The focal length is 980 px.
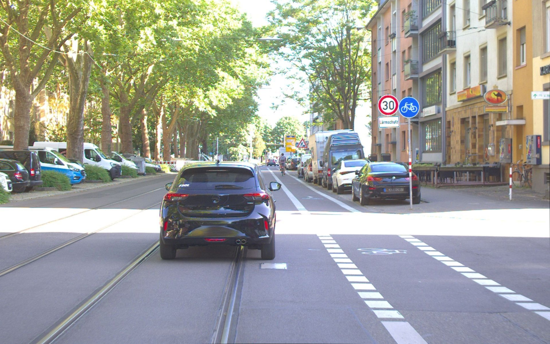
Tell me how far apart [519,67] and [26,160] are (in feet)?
68.7

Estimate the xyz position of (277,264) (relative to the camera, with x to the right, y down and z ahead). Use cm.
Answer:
(6, 137, 1410)

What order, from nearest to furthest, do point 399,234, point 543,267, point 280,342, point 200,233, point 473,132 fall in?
point 280,342
point 200,233
point 543,267
point 399,234
point 473,132

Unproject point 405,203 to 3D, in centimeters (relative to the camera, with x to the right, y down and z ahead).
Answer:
(435, 113, 3234)

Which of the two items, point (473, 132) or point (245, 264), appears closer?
point (245, 264)

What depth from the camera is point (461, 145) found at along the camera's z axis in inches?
2097

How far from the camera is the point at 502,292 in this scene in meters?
11.7

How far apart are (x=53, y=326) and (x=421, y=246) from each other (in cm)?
922

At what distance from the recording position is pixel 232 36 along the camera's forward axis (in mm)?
74148

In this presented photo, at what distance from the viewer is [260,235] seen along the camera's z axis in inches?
538

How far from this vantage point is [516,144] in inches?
1607

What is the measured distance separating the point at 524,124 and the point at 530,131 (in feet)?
5.09

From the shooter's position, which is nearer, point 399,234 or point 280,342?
point 280,342

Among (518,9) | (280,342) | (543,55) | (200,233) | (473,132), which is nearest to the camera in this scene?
(280,342)

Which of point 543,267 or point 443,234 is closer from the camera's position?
point 543,267

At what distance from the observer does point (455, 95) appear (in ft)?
181

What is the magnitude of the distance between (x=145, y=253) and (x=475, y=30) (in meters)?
37.7

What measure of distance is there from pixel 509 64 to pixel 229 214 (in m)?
32.2

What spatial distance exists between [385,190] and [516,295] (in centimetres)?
1873

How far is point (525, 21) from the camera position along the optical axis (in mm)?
40140

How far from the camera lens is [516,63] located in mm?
41669

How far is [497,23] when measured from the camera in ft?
142

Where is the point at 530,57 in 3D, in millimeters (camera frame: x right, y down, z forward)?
(10501, -4501, 39983)
